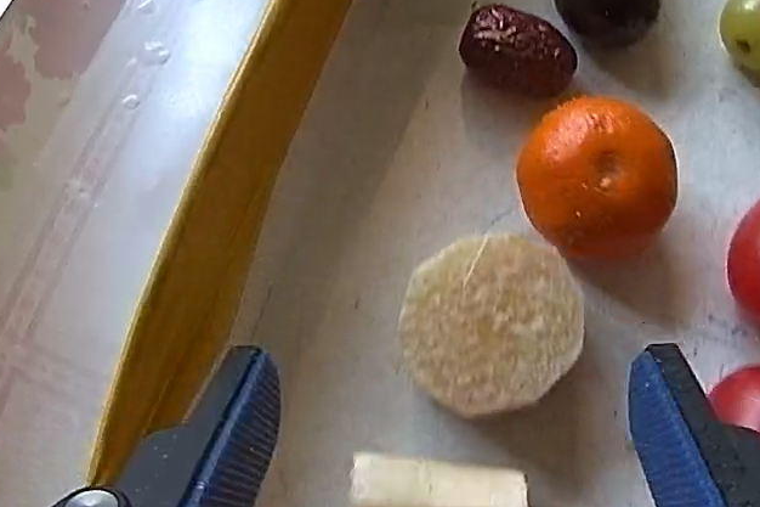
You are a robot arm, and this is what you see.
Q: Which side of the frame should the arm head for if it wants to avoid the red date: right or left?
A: left
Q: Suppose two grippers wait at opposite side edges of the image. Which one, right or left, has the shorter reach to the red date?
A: right
